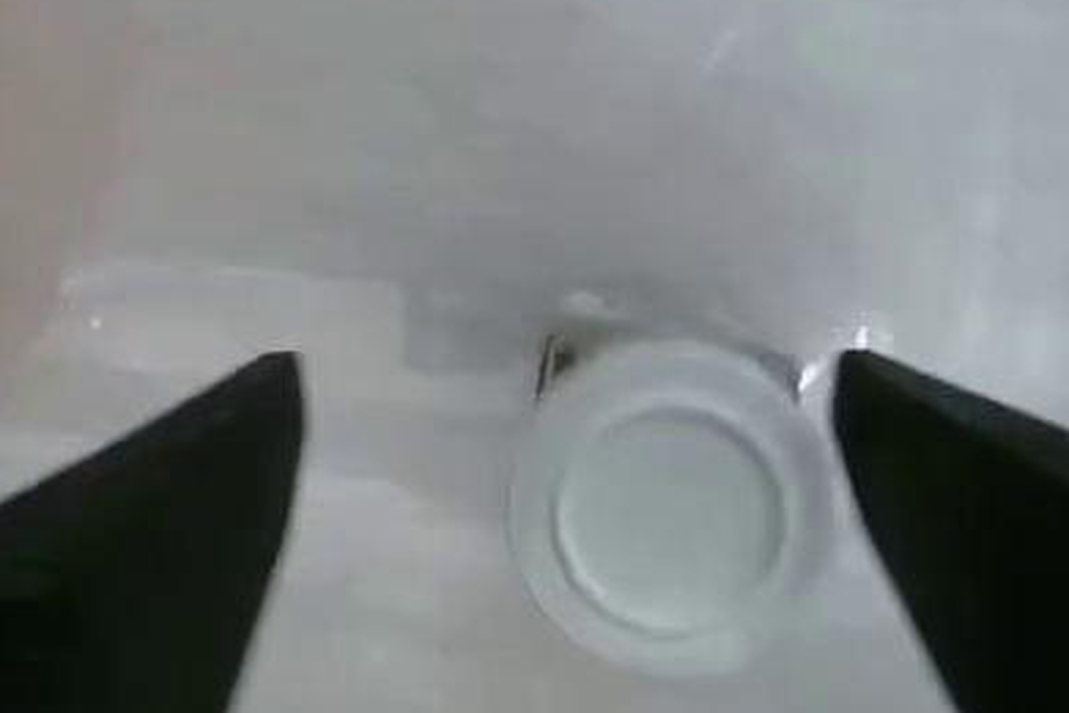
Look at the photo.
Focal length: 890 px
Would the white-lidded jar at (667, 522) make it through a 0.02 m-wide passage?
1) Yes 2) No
2)

